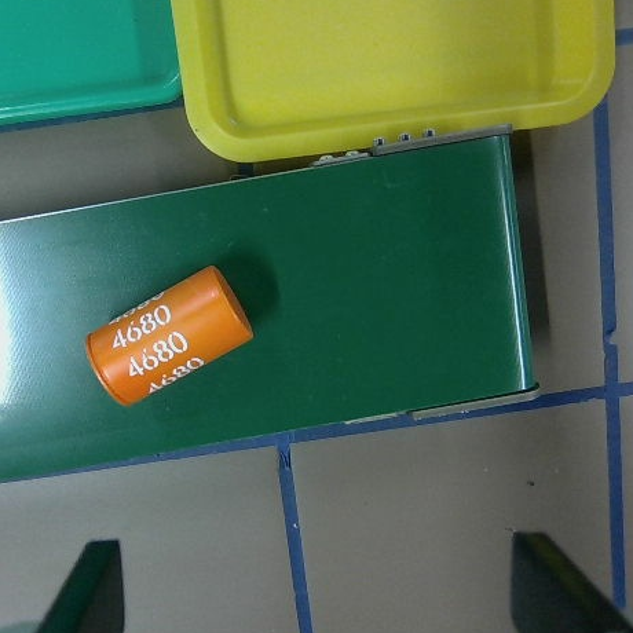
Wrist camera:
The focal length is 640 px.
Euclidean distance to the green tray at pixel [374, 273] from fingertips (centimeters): 23.3
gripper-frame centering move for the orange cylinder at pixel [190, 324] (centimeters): 5.3 left, then 3.5 up
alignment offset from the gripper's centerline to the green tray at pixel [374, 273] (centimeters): 5.1 right, then 6.1 up
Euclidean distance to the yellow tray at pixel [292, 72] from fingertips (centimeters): 33.7
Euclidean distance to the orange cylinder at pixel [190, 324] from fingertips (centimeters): 19.9
